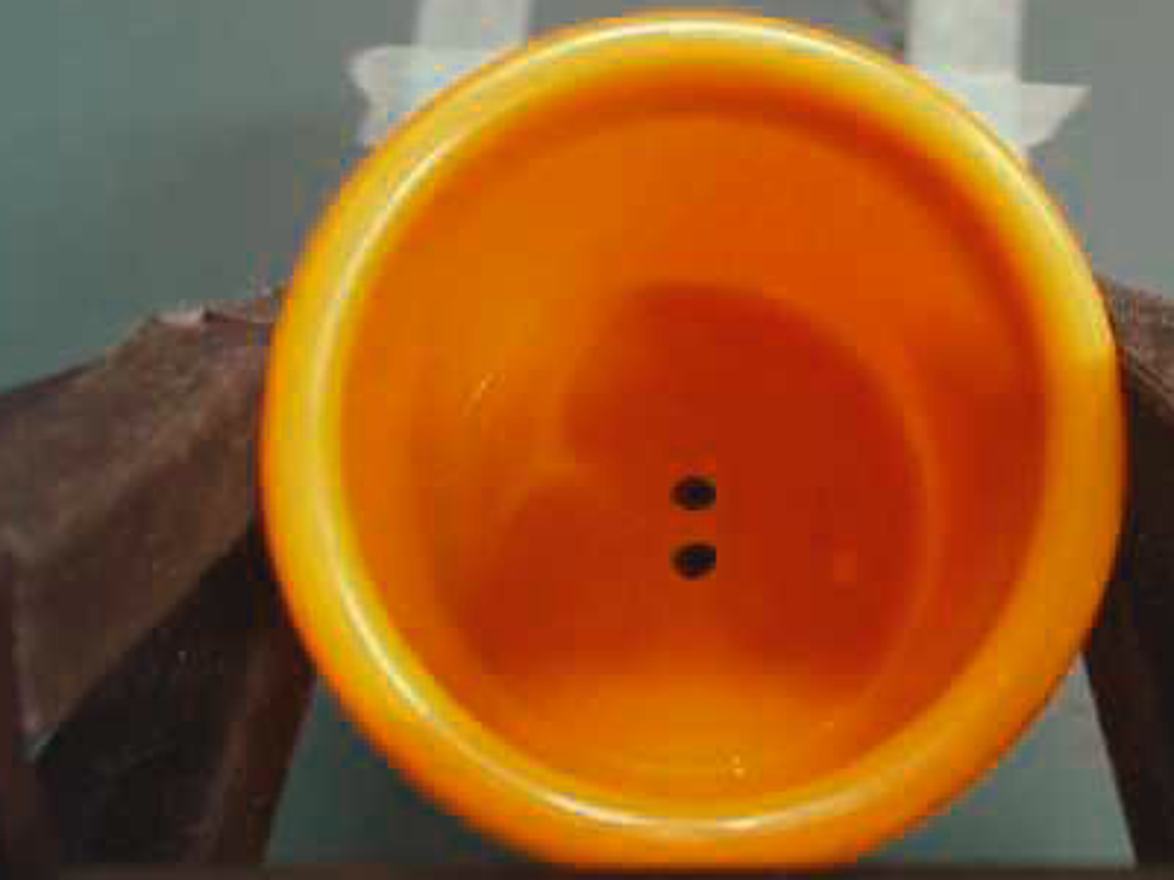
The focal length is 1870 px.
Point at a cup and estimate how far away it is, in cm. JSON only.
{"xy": [694, 444], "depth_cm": 15.3}
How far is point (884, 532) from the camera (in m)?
0.143
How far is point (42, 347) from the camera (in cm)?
17.9
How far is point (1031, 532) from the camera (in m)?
0.117
